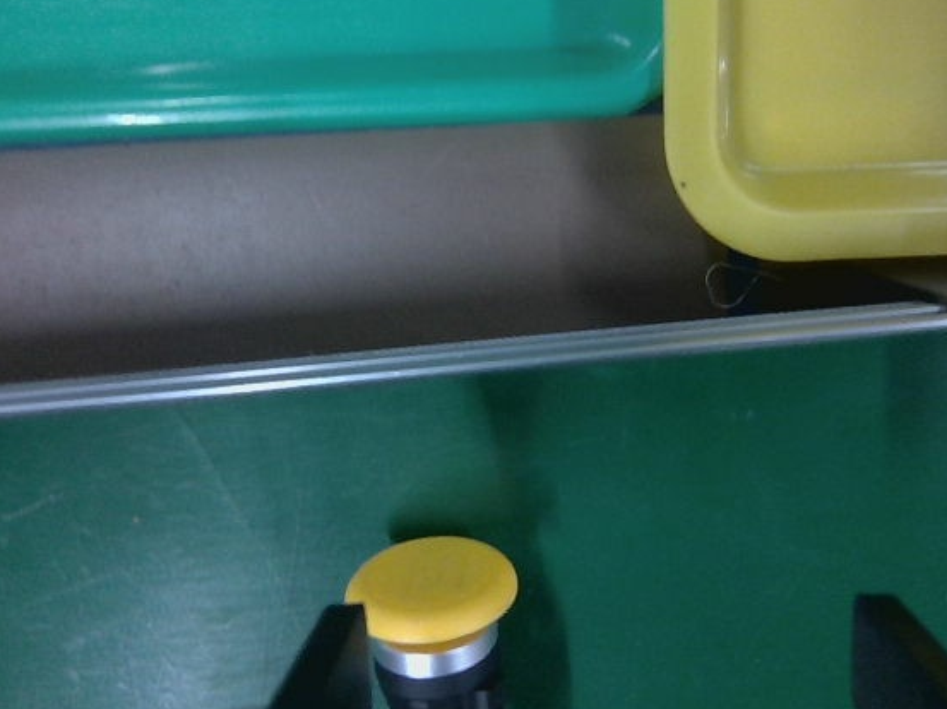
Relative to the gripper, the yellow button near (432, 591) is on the left.
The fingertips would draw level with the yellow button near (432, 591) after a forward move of 31 mm.
